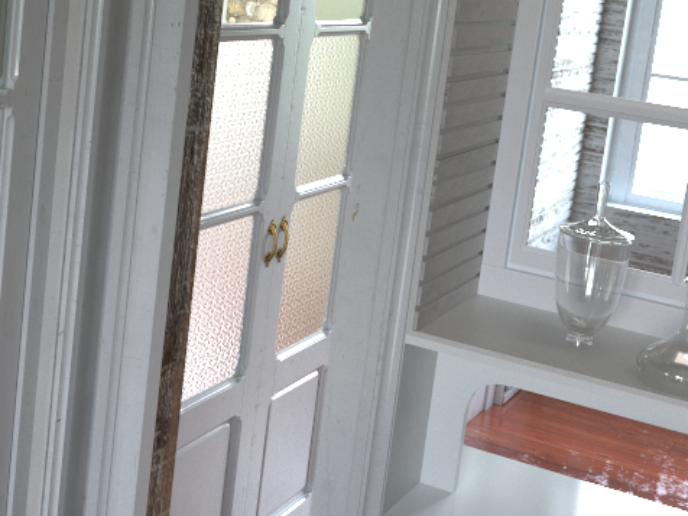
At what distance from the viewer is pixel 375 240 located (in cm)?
225

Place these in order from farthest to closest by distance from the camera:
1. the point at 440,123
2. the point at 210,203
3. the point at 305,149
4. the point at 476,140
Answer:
1. the point at 305,149
2. the point at 210,203
3. the point at 476,140
4. the point at 440,123

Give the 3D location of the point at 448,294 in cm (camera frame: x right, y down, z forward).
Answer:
(19, 6, 239)

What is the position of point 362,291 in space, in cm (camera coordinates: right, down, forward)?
(3, 6, 228)

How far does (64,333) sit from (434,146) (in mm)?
788

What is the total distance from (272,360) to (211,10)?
3.89 feet

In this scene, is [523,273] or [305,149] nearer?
[523,273]

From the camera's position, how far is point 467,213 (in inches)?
94.0

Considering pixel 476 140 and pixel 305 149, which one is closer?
pixel 476 140

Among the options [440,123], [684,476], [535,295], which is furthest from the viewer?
[684,476]

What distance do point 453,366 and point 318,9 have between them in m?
1.20

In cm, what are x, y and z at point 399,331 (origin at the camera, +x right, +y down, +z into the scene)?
(10, 13, 226)

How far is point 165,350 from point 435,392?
57 centimetres

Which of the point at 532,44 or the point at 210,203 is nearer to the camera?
the point at 532,44

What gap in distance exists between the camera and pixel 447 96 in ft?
7.09

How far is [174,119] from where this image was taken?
7.82 feet

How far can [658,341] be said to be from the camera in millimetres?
2181

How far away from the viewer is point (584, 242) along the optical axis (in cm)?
222

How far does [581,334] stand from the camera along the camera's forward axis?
7.52 ft

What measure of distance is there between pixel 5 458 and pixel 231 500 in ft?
3.46

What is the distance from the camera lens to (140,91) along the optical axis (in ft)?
7.83

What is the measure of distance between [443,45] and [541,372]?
57cm

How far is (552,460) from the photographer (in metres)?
5.02
